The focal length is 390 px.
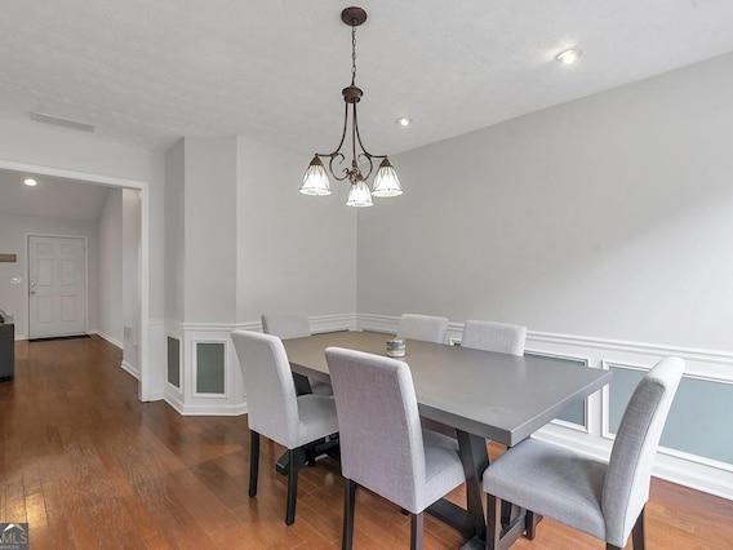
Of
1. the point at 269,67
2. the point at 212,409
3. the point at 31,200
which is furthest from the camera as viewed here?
the point at 31,200

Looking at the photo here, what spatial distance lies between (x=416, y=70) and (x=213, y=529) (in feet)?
9.13

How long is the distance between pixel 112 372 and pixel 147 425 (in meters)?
2.15

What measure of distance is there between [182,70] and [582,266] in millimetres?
2951

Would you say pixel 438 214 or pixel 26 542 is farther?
pixel 438 214

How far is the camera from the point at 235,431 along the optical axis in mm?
3121

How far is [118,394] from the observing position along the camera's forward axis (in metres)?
3.95

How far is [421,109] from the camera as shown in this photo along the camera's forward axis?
2.94m

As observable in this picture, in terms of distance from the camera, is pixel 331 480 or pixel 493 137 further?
pixel 493 137

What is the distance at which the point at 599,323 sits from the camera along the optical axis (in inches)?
106

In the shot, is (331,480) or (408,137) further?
(408,137)

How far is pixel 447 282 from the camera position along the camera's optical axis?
3.57 metres

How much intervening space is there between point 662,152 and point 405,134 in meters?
1.89

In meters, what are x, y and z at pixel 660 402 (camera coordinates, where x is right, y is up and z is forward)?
(0.93, -0.40, 1.24)

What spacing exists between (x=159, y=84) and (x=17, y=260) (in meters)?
6.54

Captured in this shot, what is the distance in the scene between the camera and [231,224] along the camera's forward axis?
3485mm

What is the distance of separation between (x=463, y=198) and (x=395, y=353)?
1772 millimetres

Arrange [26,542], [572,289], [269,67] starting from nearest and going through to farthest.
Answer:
[26,542] < [269,67] < [572,289]

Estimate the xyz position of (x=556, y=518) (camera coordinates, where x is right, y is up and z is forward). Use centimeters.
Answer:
(69, -88, 141)

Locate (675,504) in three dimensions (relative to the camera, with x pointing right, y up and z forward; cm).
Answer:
(171, -127, 217)

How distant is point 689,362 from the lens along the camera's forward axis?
2.36 metres

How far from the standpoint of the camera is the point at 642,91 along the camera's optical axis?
98.8 inches

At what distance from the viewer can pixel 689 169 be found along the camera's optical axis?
2345 mm
